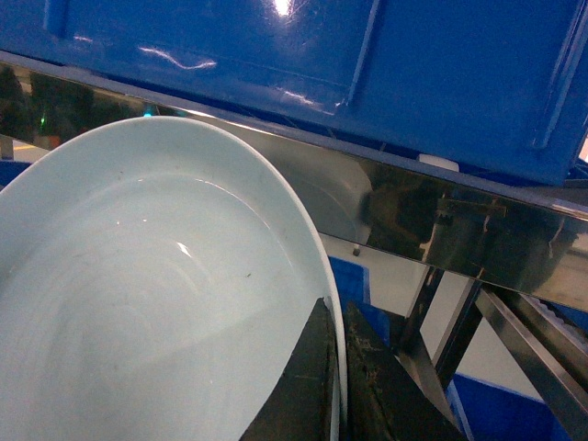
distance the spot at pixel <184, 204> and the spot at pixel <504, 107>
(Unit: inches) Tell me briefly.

approx 5.9 inches

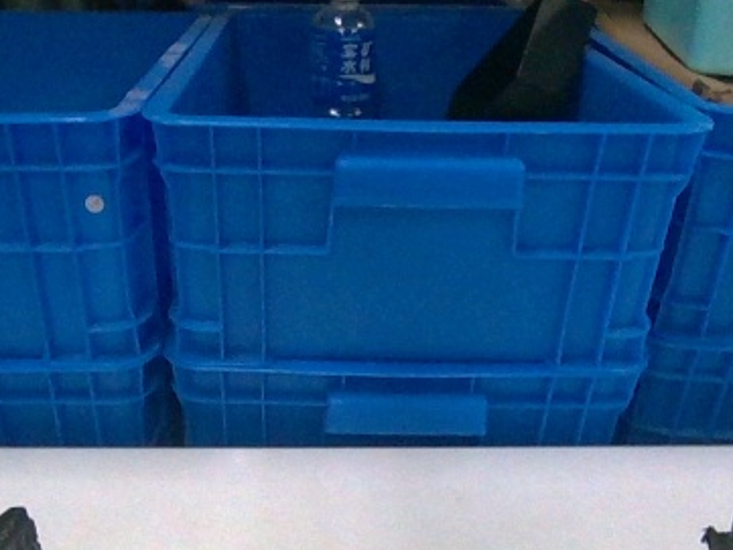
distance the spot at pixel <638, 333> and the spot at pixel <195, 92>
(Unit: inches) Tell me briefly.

approx 13.2 inches

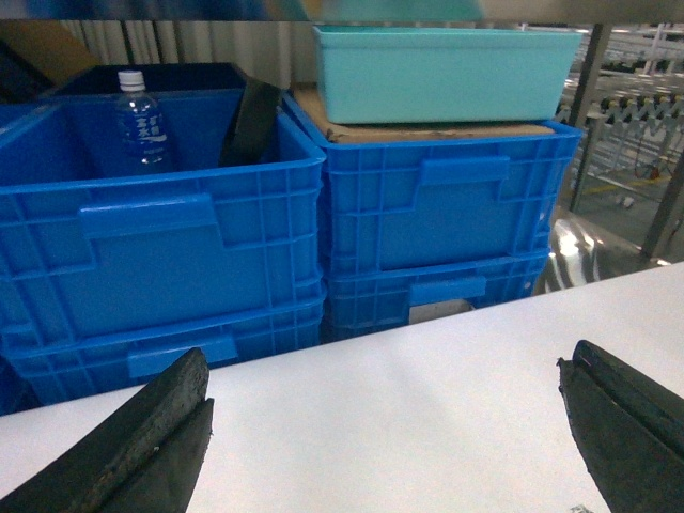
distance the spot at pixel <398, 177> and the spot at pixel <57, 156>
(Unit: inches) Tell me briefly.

approx 18.4 inches

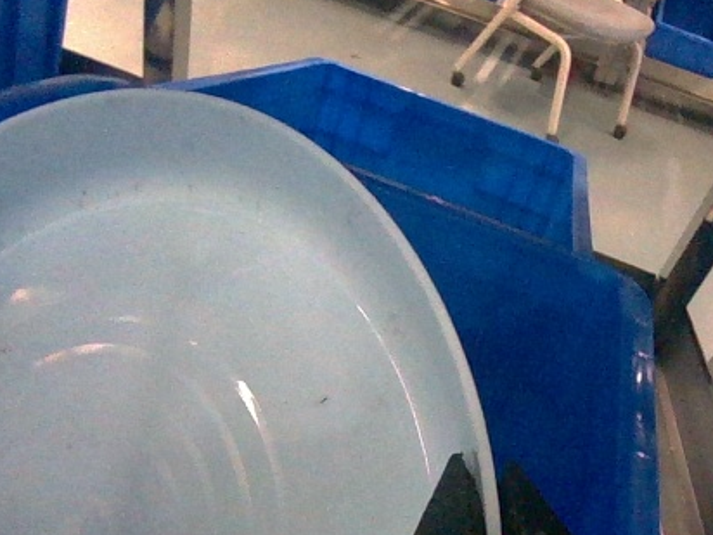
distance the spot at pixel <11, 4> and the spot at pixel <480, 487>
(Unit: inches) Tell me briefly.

approx 35.3 inches

